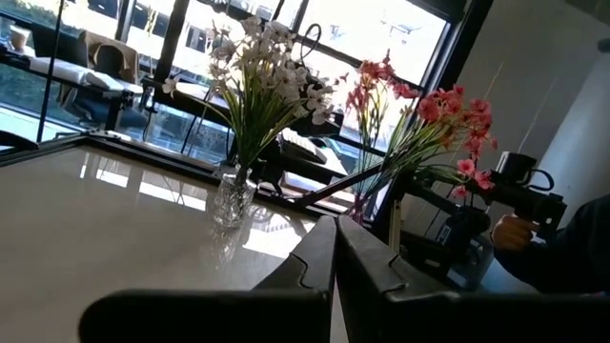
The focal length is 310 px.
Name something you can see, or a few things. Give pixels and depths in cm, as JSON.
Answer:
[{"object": "vase", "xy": [361, 209], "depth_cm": 84.3}]

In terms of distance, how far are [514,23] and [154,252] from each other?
3592 millimetres

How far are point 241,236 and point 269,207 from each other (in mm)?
190

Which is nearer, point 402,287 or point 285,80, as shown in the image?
point 402,287

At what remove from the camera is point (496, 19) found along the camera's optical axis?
2877 mm

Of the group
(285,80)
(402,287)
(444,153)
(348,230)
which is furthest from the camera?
(444,153)

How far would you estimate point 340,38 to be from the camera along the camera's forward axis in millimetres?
2891

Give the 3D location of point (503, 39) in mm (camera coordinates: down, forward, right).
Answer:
(-1281, 2902, 1861)

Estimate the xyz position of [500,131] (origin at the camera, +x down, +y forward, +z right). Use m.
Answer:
(-0.426, 3.077, 1.939)

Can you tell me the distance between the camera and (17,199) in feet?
1.374

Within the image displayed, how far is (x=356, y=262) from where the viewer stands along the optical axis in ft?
0.255

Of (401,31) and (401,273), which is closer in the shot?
(401,273)

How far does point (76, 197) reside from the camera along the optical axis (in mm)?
474

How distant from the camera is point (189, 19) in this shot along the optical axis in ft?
3.497

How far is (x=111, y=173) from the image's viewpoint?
0.595 m

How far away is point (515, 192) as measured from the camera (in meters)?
0.578

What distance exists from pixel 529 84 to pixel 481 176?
307.8 centimetres

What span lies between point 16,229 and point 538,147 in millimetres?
3749
